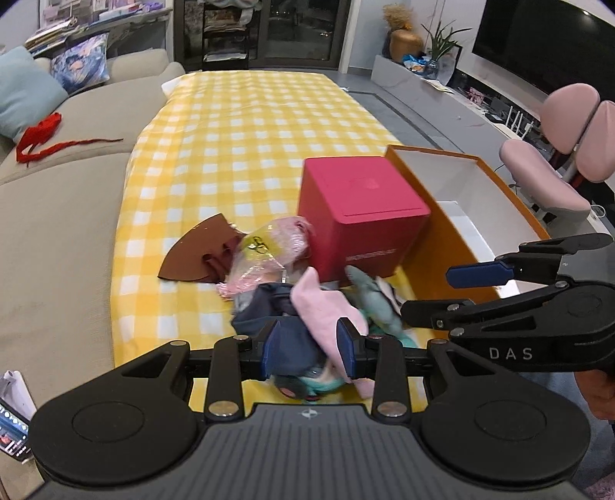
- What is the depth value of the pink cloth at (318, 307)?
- 260 millimeters
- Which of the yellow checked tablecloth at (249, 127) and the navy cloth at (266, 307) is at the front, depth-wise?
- the navy cloth
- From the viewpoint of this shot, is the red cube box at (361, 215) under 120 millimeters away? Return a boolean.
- false
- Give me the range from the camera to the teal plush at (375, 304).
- 286 millimeters
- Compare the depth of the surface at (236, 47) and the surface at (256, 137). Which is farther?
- the surface at (236, 47)
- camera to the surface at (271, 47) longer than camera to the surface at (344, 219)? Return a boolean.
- true
